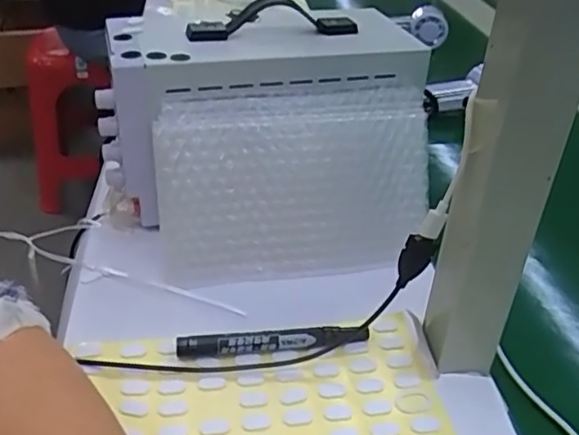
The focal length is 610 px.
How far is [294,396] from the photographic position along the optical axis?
39.1cm

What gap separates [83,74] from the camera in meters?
1.733

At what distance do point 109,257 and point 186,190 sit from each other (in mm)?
97

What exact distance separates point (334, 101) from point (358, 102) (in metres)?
0.022

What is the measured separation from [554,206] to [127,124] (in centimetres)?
39.7

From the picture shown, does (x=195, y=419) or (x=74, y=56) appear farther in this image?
(x=74, y=56)

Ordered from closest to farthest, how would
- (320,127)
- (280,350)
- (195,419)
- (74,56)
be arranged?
(195,419) → (280,350) → (320,127) → (74,56)

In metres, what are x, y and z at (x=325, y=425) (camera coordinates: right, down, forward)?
(0.022, 0.127, 0.374)

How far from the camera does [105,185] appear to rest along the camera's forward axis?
53.0 centimetres

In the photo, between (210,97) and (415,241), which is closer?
(415,241)

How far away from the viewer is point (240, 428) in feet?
1.215

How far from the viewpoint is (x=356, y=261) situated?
50.2 centimetres

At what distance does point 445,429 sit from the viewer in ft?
1.222

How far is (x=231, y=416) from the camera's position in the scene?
37.7cm

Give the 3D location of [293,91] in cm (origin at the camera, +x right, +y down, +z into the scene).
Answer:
(0.4, -10.1, 49.4)

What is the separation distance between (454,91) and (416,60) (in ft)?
0.874

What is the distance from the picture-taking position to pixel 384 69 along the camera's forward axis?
0.520 metres

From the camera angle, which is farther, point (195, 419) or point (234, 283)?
point (234, 283)

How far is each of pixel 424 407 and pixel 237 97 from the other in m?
0.265

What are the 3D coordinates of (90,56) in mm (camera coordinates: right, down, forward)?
(-540, -438, 1662)

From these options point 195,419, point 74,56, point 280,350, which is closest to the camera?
point 195,419

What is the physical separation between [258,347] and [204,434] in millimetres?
73

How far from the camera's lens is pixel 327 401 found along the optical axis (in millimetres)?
389
